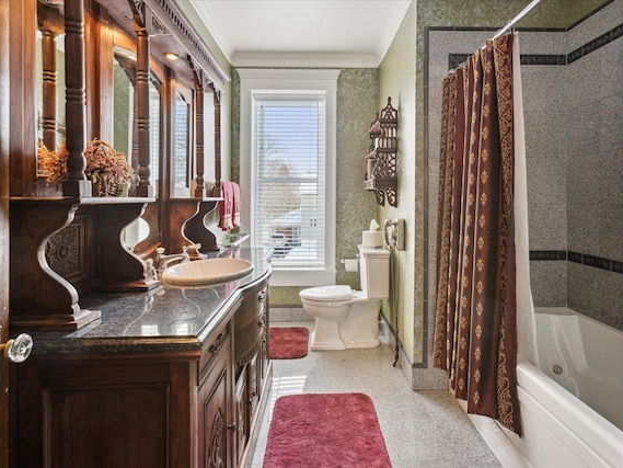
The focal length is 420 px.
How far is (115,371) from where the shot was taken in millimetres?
1077

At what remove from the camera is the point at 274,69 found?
13.5 ft

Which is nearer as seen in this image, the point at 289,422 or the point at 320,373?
the point at 289,422

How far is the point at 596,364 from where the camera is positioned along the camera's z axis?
233 centimetres

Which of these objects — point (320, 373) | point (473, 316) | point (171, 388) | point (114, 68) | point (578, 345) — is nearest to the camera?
point (171, 388)

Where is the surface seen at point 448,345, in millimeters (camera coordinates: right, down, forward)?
(782, 638, 2366)

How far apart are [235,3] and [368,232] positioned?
2.08m

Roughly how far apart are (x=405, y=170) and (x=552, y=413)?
1.90 metres

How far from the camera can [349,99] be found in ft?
13.7

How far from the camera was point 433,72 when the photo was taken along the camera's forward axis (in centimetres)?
267

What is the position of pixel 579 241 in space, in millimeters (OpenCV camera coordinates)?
(1738, 50, 2668)

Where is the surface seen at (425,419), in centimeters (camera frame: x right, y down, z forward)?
(66, 107, 239)

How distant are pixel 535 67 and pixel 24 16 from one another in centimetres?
285

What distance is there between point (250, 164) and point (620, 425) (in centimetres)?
343

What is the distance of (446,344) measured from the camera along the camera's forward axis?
8.02ft

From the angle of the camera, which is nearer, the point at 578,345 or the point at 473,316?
the point at 473,316

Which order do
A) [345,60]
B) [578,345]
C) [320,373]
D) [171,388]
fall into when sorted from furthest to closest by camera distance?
[345,60]
[320,373]
[578,345]
[171,388]

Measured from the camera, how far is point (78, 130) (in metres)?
1.13

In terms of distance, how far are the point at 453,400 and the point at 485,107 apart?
5.80 ft

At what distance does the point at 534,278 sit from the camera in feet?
9.19

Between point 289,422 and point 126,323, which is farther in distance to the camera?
point 289,422

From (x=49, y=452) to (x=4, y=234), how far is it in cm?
57

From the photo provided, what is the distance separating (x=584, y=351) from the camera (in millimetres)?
2430
